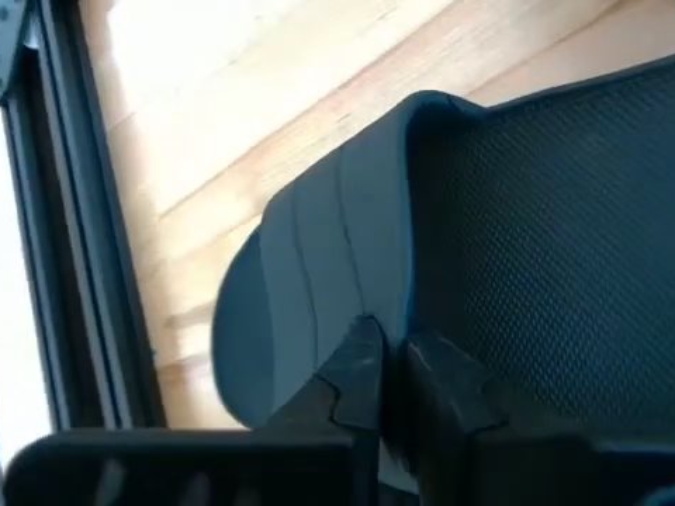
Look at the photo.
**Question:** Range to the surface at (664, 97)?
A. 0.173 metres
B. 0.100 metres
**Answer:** B.

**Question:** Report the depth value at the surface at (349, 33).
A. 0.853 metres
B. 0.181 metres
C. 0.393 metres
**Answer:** B.

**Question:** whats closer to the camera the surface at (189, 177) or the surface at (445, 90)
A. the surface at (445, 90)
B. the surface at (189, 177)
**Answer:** A.

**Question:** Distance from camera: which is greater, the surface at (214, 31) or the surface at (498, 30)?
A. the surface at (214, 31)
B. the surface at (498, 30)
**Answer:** A.

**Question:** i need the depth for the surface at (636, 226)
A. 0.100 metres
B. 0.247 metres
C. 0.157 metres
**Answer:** A.

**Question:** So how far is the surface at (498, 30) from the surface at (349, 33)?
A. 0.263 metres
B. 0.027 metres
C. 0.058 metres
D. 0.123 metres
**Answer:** C.

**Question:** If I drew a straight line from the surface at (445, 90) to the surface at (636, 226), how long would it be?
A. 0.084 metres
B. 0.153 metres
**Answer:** A.

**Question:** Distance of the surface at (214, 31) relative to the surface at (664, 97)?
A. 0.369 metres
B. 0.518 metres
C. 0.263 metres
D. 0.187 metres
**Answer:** D.

